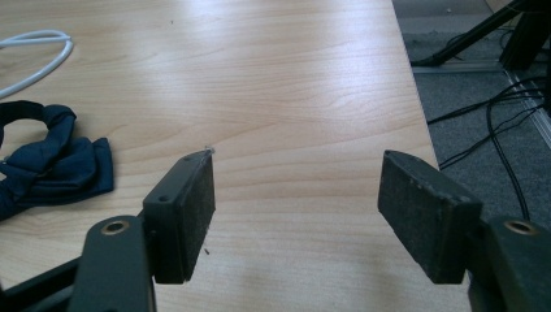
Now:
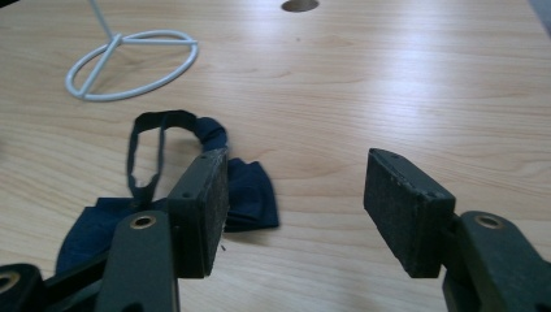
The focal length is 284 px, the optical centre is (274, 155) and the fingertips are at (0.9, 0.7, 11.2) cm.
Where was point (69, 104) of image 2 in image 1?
out of view
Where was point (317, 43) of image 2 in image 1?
[190, 22]
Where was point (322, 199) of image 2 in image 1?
[159, 160]
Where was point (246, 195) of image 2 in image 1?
[79, 167]
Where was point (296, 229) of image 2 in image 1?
[129, 190]
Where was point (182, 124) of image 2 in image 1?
[32, 115]
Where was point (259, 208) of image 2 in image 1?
[90, 176]
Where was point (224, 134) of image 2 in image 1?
[71, 118]
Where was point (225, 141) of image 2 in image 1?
[74, 124]
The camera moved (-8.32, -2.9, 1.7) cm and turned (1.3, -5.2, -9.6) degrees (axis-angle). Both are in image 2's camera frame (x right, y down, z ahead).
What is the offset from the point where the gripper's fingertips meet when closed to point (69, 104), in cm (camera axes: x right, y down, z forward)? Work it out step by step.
Same point in image 1: out of view, so can't triangulate
Depth by eye ≈ 26.1 cm
Right of the camera ≈ -19.1 cm
Down from the camera ≈ -4.8 cm
Offset = (right, down, depth) − fingertips = (-19.1, -4.8, 26.1) − (0.9, 0.7, 11.2) = (-20.0, -5.5, 14.9) cm
Is that point where the fingertips would close? no
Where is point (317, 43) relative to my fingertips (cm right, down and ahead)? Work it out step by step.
Same point in image 1: (190, 22)
Lens distortion: small
Without the rotation = (190, 22) rotated by (-1.3, 5.2, 9.6) degrees = (240, 23)
Parallax in x = 240 − 317 = -77 px
Pixels from centre = 240 − 274 = -34 px
Depth = (focal length × move right − pixels from centre × move ahead) / parallax = (284 × (-8.32) − (-34) × 1.7) / (-77) = (-2362.88 − (-57.8)) / (-77) = -2305.08 / (-77) = 29.9 cm
Right of the camera = (x − centre x) × depth / focal length = (317 − 274) × 29.9 / 284 = 4.5 cm
Down from the camera = (y − centre y) × depth / focal length = (43 − 155) × 29.9 / 284 = -11.8 cm
Offset = (right, down, depth) − fingertips = (4.5, -11.8, 29.9) − (0.9, 0.7, 11.2) = (3.6, -12.5, 18.7) cm
Is that point where the fingertips would close? no
